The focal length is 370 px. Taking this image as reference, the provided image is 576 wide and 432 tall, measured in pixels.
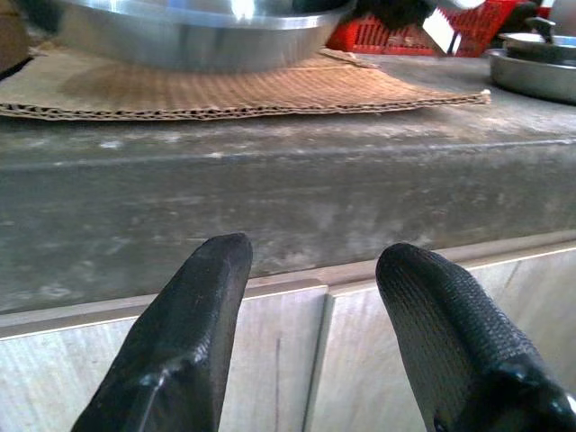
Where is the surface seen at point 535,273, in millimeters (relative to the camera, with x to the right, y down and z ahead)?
(198, 45, 294)

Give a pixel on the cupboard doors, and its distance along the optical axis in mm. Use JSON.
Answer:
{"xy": [297, 360], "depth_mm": 261}

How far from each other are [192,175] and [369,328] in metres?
0.172

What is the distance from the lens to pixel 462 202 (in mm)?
222

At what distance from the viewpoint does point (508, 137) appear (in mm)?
218

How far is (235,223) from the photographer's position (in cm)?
17.9

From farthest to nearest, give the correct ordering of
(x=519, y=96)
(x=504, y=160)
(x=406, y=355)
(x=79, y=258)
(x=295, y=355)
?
(x=519, y=96) > (x=295, y=355) > (x=504, y=160) > (x=79, y=258) > (x=406, y=355)

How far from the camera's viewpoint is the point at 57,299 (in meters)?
0.173

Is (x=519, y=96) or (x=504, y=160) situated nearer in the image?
(x=504, y=160)

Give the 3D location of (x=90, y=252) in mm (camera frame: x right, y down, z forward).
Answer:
(-89, 16, 164)

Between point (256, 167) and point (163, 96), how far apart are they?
0.232 ft

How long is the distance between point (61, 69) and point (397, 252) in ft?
0.759

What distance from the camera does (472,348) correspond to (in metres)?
0.060

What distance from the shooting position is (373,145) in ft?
0.608

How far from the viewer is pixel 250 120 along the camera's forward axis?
0.189 meters

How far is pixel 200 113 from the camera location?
0.174 m

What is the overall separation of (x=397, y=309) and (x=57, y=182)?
133 mm

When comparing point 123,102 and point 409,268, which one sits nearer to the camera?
point 409,268
